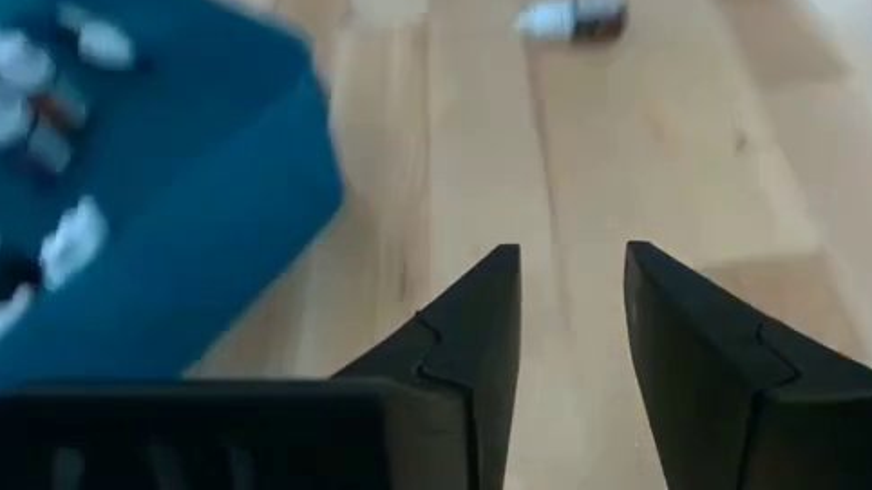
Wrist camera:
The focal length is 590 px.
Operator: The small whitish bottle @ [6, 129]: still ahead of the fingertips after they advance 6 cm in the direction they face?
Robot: Yes
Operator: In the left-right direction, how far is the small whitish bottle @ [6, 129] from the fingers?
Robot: 20.5 cm left
